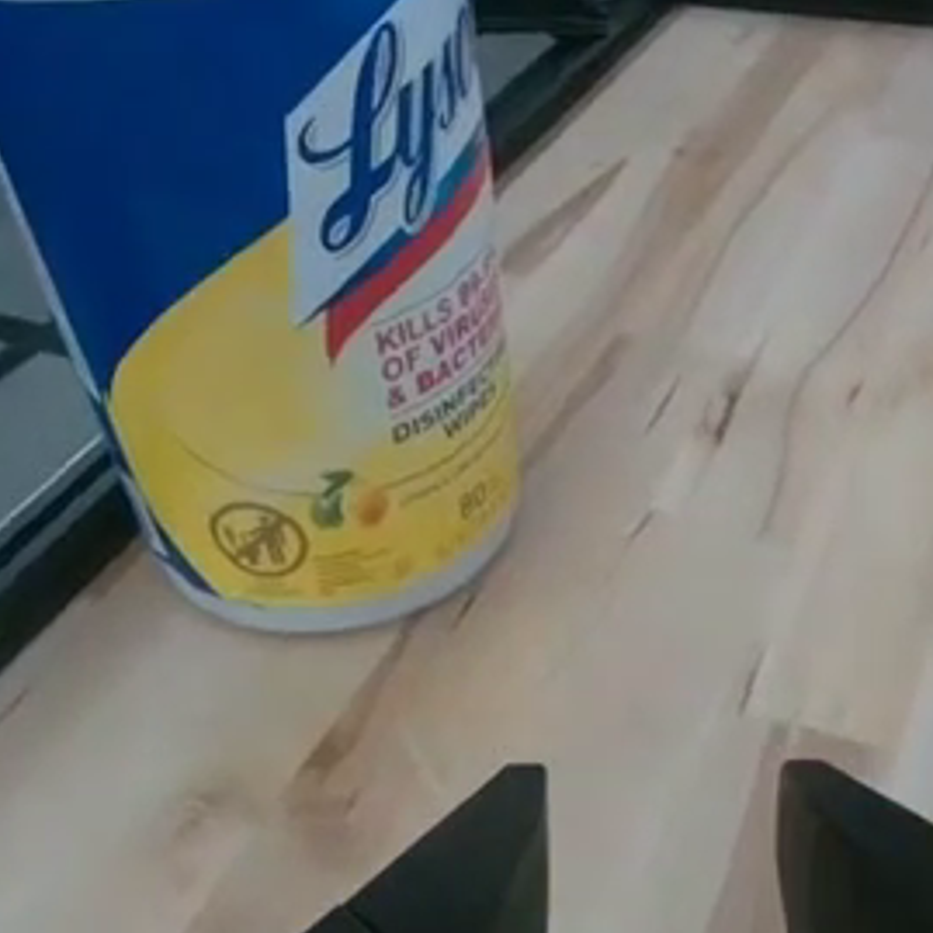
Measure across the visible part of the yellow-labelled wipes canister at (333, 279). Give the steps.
True span ≈ 9.9 cm
Endpoints: (56, 306), (494, 264)
Span in the image = √((494 - 56)² + (306 - 264)²) = 440 px
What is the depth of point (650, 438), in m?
0.36
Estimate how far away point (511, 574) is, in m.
0.32
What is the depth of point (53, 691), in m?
0.30
